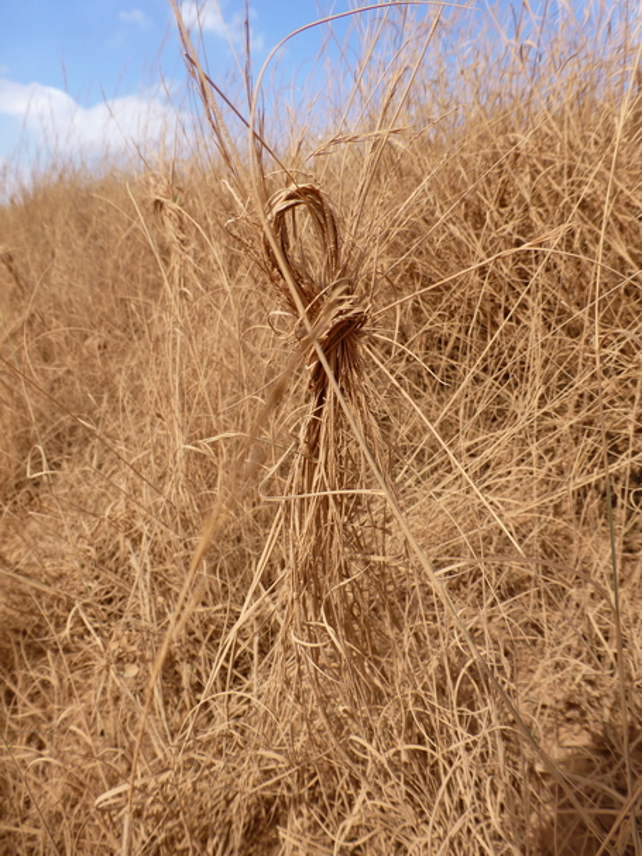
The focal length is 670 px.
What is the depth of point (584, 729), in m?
0.766
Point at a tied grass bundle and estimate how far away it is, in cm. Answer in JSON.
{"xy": [333, 415], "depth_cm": 55.6}
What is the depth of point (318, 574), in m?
0.611
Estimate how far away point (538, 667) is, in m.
0.823
